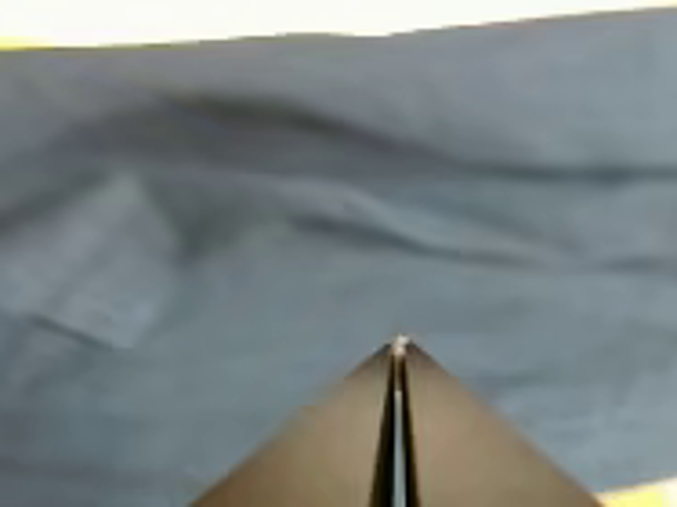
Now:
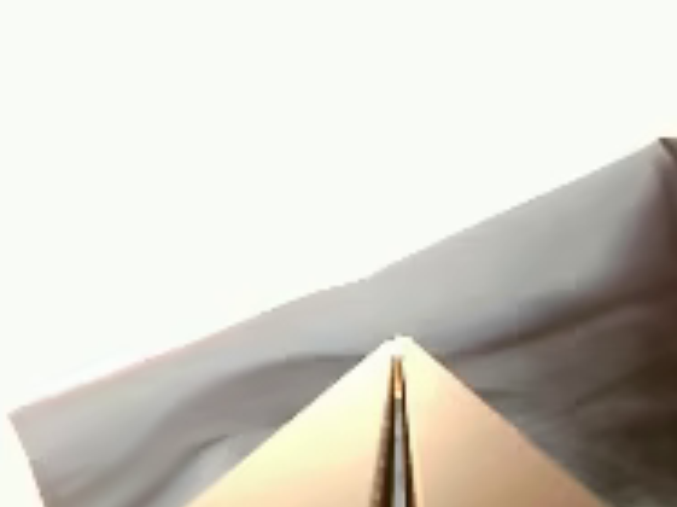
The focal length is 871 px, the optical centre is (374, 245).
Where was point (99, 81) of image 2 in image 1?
out of view
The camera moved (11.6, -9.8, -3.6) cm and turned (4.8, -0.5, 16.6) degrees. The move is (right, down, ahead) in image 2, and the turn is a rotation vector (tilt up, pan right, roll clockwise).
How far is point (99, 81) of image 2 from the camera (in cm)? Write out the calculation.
Match in image 1: out of view, so can't triangulate
Depth by eye: about 31.4 cm
